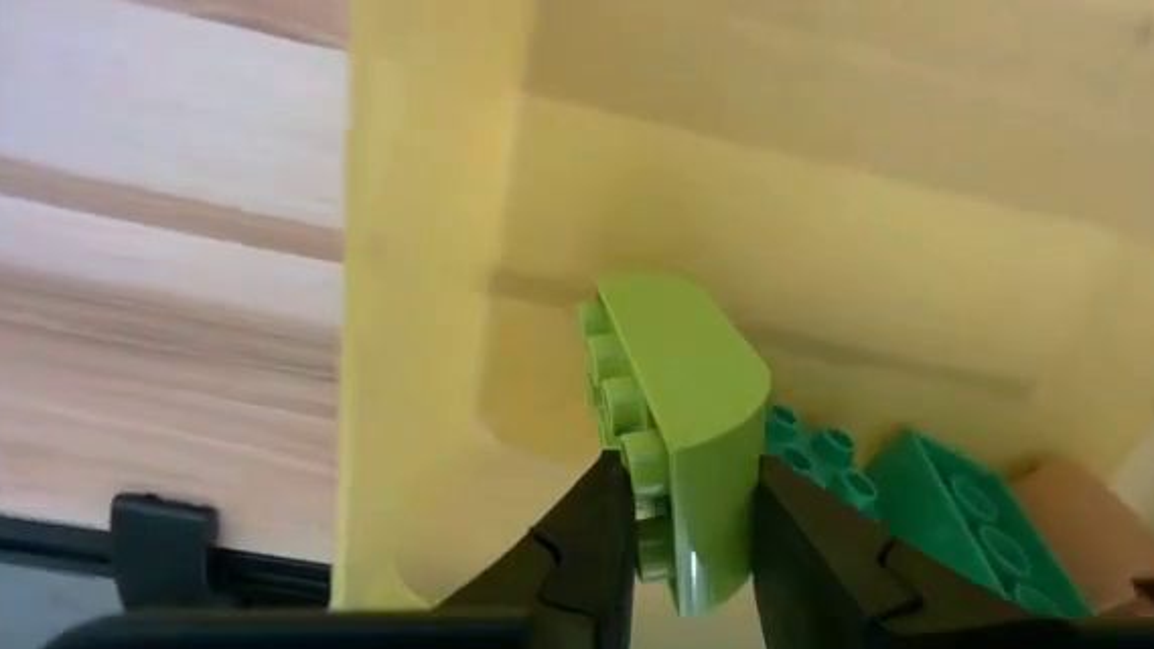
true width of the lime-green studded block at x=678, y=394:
1.9 cm.
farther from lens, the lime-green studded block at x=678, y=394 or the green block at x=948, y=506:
The green block.
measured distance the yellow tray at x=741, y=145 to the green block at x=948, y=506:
8.6 cm.
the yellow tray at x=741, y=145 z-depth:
13.1 cm.
